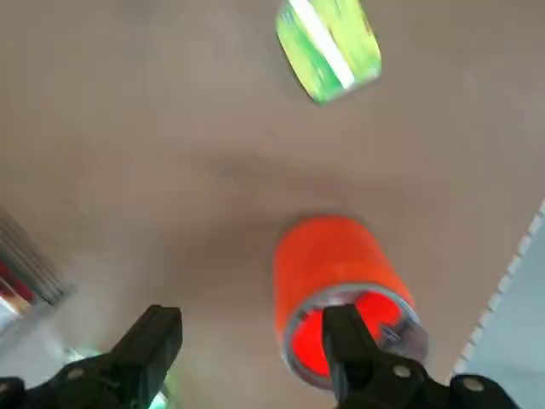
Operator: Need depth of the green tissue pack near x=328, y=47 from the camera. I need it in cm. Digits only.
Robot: 43
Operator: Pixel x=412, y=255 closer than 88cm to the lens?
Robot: Yes
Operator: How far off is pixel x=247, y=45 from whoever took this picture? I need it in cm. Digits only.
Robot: 47
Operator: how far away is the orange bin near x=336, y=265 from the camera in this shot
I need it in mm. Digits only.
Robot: 397
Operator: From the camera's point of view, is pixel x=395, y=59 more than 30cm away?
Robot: Yes
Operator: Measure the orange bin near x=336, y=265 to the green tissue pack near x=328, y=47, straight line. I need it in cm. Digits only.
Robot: 28
